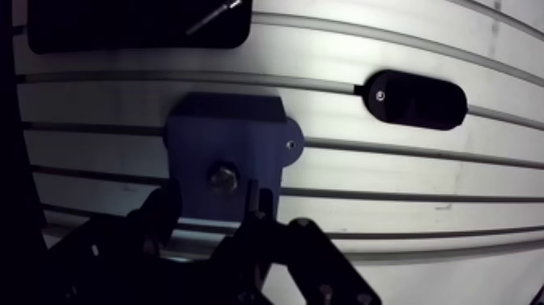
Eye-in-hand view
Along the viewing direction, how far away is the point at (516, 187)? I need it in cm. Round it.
Roughly 29 cm.
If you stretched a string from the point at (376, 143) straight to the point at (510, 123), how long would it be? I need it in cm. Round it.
About 17 cm.
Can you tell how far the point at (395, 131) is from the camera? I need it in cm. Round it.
26 cm or so.
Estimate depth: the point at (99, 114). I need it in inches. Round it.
10 in.
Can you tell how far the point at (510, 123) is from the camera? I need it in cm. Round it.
The point at (510, 123) sits about 26 cm away.
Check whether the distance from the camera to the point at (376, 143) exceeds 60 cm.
no
